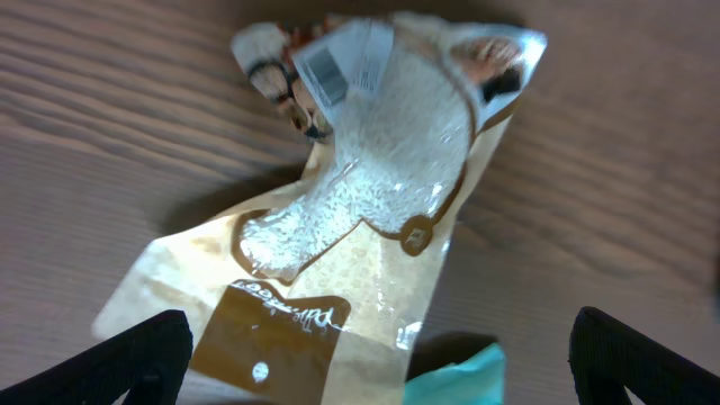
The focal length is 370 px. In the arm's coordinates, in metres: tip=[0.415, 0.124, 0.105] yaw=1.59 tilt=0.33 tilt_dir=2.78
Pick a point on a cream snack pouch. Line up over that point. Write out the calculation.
Cream snack pouch: at (298, 279)
Spot straight below the gripper: (338, 240)
Offset right in the picture ≈ -0.021 m
Offset up in the picture ≈ -0.020 m
Picture right, in the arm's axes = (cos(yaw), sin(yaw)) = (cos(1.59), sin(1.59)) = (-0.019, 1.000)
Picture up, in the arm's axes = (-sin(yaw), cos(yaw)) = (-1.000, -0.019)
Move = offset right × picture right + offset up × picture up = -0.021 × (-0.019, 1.000) + (-0.020) × (-1.000, -0.019) = (0.020, -0.021) m
Target = tip + move = (0.415, 0.124) + (0.020, -0.021) = (0.435, 0.103) m
Distance to move = √(0.020² + (-0.021)²) = 0.029 m
Lined up already (within 0.02 m)? 0.029 ≥ 0.02, so no
